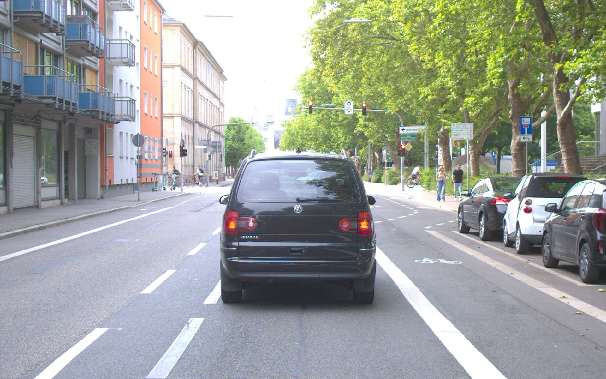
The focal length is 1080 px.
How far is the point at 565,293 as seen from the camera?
14087 mm

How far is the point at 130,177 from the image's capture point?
56534mm

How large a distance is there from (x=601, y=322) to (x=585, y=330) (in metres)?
0.69

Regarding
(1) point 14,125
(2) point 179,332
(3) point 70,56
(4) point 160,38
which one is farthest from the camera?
(4) point 160,38

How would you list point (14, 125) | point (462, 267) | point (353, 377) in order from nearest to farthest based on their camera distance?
point (353, 377) → point (462, 267) → point (14, 125)

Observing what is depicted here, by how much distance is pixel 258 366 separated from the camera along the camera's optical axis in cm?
850

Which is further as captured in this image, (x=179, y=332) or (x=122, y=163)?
(x=122, y=163)

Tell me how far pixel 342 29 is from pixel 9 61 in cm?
3119

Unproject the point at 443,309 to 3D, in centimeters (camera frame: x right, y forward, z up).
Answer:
(160, 1213, -138)

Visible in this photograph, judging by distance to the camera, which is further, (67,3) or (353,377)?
(67,3)

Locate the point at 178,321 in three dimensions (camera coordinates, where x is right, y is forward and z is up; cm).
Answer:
(-124, 1095, -136)

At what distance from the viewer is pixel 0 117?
3334cm

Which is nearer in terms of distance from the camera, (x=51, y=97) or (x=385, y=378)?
(x=385, y=378)

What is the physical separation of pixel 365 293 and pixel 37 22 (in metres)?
27.5

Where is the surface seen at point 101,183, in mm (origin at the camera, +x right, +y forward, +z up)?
(-9466, 51255, 103)

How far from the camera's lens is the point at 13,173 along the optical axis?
116 ft

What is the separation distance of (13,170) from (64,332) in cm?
2613

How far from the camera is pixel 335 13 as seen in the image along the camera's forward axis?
195ft

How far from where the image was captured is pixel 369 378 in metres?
8.08

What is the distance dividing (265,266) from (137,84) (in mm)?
49173

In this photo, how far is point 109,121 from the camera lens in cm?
4929

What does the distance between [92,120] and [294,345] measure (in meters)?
39.2

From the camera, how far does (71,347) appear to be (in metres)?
9.34
